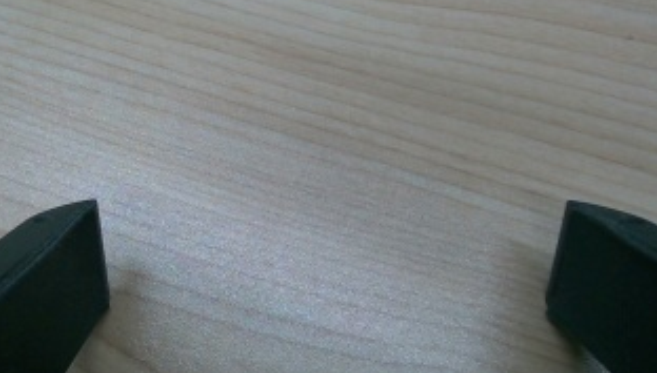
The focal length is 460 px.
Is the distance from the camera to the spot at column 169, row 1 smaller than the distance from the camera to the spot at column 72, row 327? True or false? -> false
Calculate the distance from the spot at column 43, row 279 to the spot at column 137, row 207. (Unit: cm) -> 3.9 cm
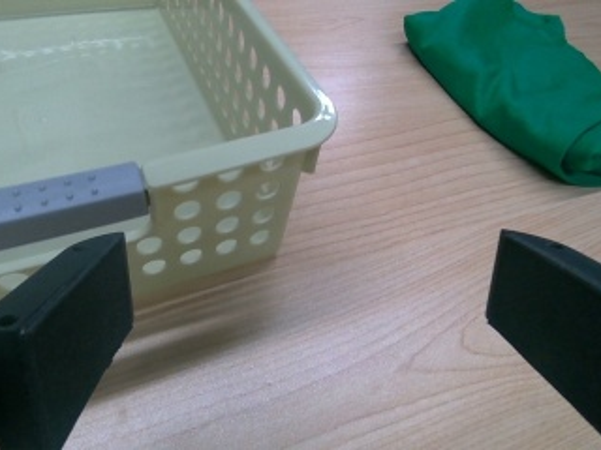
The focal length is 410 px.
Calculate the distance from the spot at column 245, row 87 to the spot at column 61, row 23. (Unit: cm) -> 20.5 cm
